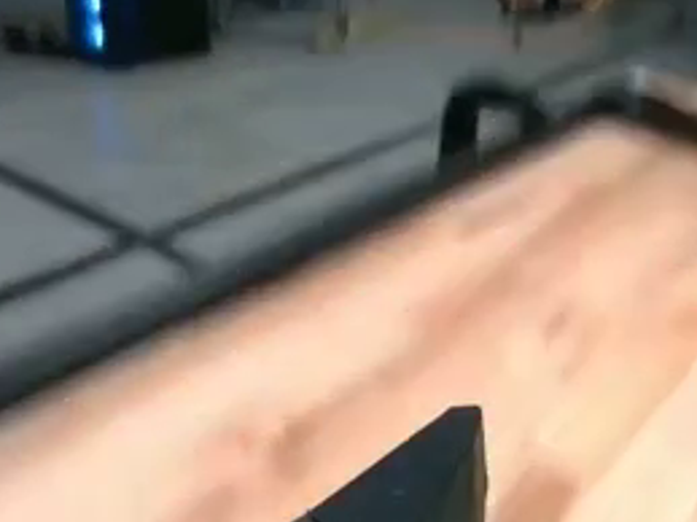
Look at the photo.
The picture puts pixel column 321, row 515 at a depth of 0.08 m.
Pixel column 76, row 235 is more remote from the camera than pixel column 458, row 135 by 1.65 m.
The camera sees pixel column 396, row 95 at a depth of 3.52 m.
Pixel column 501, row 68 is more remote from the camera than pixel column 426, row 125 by 0.68 m.
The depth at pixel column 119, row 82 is 3.49 m.
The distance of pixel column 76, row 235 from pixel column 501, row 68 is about 2.19 m.
